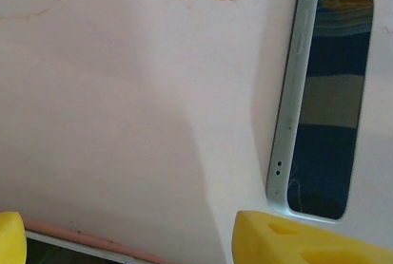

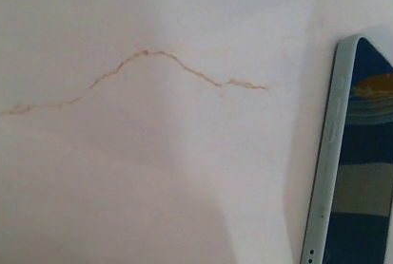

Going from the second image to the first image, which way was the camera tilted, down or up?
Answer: down
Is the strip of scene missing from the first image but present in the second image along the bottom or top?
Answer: top
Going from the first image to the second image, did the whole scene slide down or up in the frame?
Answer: down
